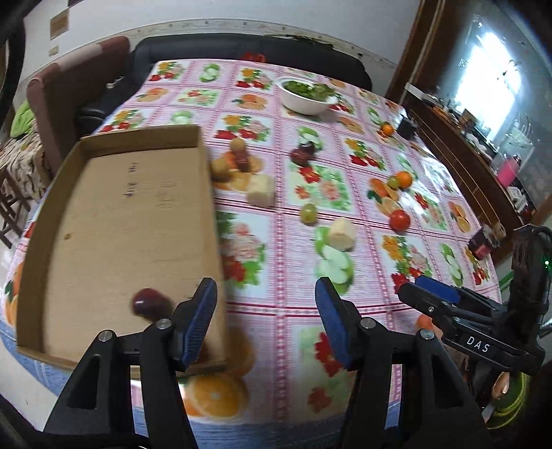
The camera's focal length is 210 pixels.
depth reading for the surface at (155, 214)	0.212 m
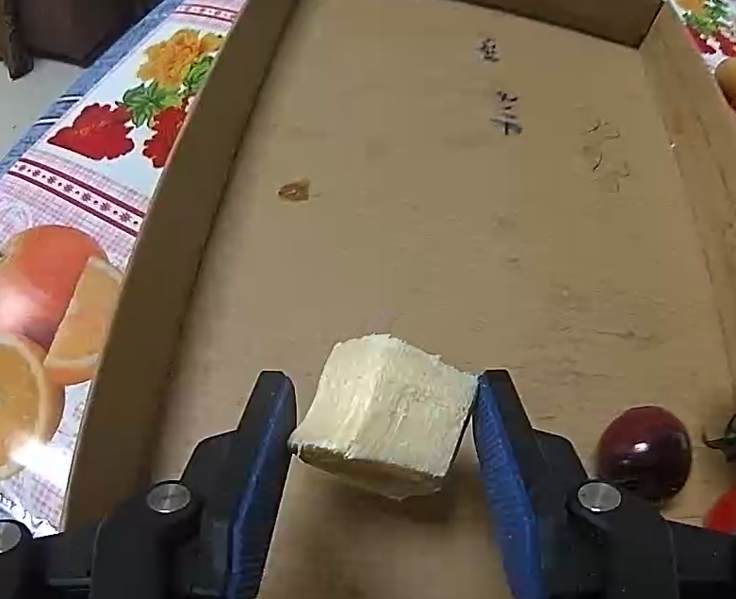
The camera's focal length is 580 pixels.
depth reading for the surface at (735, 475)	0.164 m
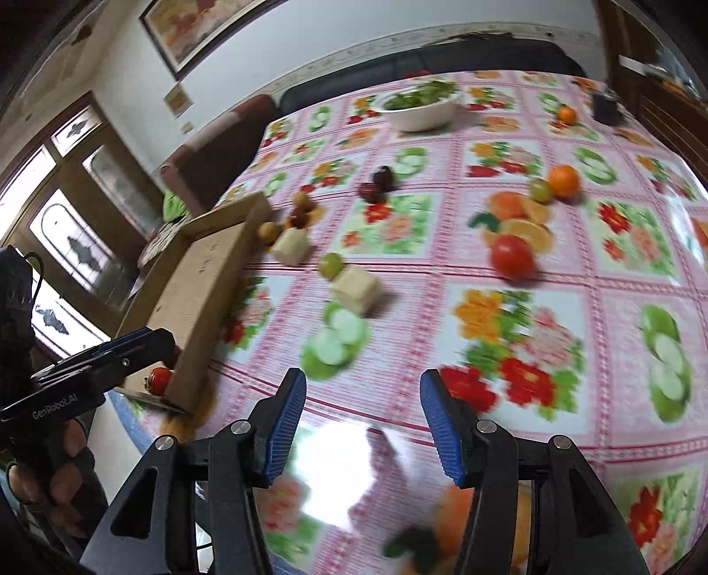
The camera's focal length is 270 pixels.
depth reading for the surface at (221, 96)	1.525 m
